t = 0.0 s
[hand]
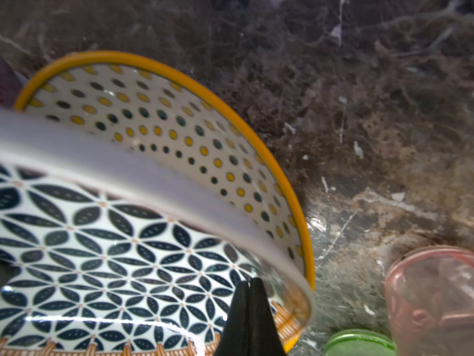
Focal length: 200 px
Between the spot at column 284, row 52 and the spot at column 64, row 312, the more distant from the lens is the spot at column 64, row 312.
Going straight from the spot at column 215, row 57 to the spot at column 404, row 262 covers 17.0cm.
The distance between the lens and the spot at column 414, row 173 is 10.7cm.
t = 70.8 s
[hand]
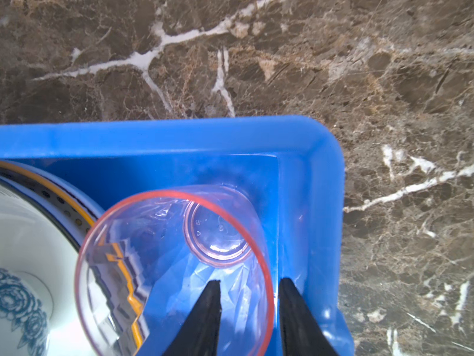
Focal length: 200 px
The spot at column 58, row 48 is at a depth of 17.8cm.
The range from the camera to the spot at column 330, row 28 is 14.6cm.
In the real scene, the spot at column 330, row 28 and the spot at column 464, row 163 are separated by 14.6cm, point to point.
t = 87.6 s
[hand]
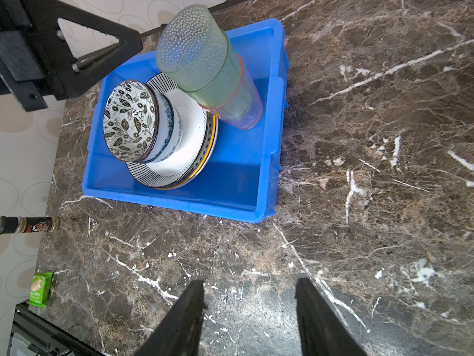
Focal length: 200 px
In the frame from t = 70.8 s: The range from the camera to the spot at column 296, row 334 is 6.3cm.
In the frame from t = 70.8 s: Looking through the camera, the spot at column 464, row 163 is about 14.5cm away.
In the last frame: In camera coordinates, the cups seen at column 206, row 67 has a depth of 20.6cm.
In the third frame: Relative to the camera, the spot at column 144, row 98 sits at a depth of 34.5cm.
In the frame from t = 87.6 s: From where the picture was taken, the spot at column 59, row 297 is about 55.2cm away.
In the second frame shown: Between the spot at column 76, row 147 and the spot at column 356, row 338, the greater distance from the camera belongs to the spot at column 356, row 338.
